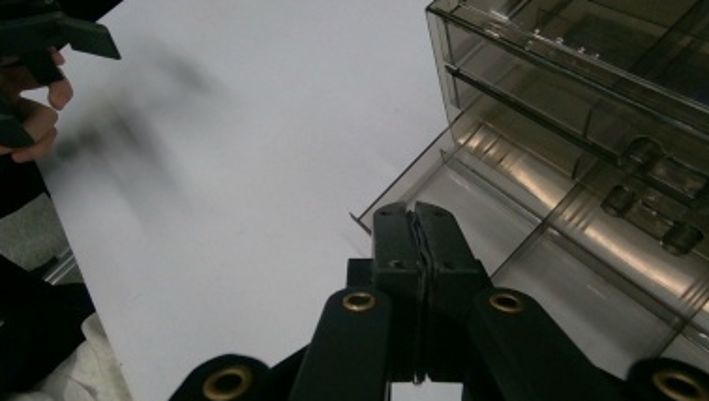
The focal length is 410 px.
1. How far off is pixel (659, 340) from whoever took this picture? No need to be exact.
About 179 millimeters
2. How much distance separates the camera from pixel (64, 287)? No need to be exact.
About 478 millimeters
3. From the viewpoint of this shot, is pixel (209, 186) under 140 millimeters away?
No
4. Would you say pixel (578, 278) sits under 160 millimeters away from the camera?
No
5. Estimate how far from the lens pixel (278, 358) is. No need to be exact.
About 239 millimeters
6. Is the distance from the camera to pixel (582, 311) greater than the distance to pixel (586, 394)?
Yes
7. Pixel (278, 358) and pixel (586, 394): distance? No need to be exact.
About 218 millimeters
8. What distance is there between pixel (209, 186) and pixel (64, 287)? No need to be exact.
About 294 millimeters
